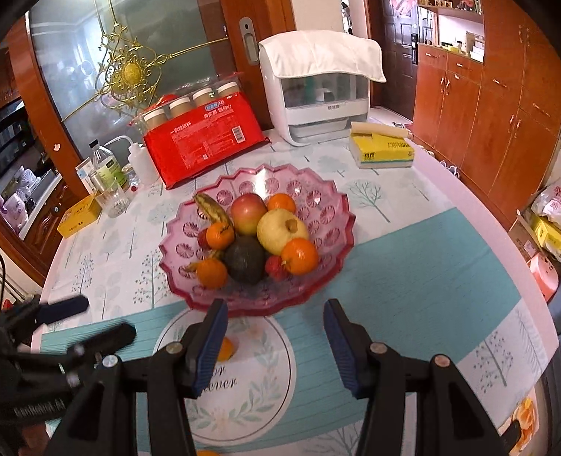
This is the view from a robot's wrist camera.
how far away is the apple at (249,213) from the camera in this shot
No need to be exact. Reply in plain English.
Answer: Looking through the camera, the apple at (249,213) is about 33 centimeters away.
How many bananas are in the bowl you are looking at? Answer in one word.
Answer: One
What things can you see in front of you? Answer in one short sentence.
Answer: I can see a bowl of fruit on a table, a red package, a white appliance, a yellow box, some bottles and wooden cabinets.
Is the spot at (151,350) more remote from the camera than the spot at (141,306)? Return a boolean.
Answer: False
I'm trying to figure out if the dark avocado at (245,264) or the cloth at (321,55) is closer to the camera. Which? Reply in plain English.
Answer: In the depth comparison of the dark avocado at (245,264) and the cloth at (321,55), the closer one is the dark avocado.
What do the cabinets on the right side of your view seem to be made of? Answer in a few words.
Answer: Reddish-brown wood
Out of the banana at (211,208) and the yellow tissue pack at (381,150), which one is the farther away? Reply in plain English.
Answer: Looking at the banana at (211,208) and the yellow tissue pack at (381,150), the one further back is the yellow tissue pack.
